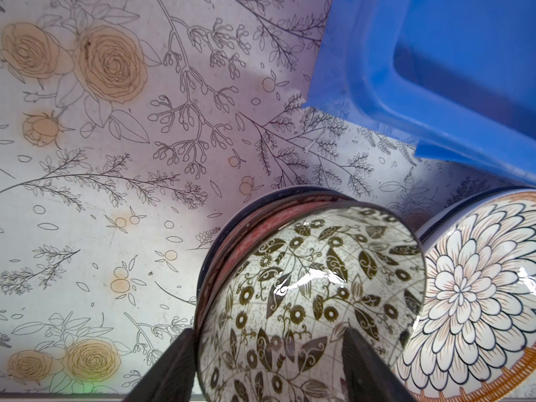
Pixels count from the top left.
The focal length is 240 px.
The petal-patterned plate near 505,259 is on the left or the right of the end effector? I'm going with right.
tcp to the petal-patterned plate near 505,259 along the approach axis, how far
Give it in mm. Close to 120 millimetres.
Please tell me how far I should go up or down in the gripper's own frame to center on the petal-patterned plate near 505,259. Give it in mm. Go 58 millimetres down.
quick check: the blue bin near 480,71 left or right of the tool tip The answer is right.
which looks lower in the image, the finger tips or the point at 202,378 The point at 202,378 is lower in the image.
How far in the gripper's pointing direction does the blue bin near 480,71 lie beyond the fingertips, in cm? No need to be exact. 15 centimetres more.
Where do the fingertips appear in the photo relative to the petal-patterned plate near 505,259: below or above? The fingertips appear below the petal-patterned plate near 505,259 in the photo.
